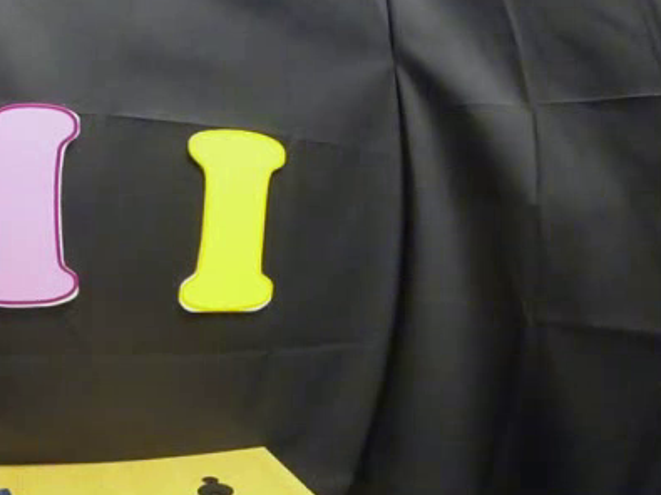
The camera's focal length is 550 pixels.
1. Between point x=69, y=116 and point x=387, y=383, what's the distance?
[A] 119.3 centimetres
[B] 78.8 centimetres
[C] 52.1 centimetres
[B] 78.8 centimetres
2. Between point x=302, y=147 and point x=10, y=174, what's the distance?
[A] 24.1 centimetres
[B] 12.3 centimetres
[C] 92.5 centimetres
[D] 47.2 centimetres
[D] 47.2 centimetres
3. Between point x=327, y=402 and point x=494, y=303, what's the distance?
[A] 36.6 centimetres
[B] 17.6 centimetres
[A] 36.6 centimetres
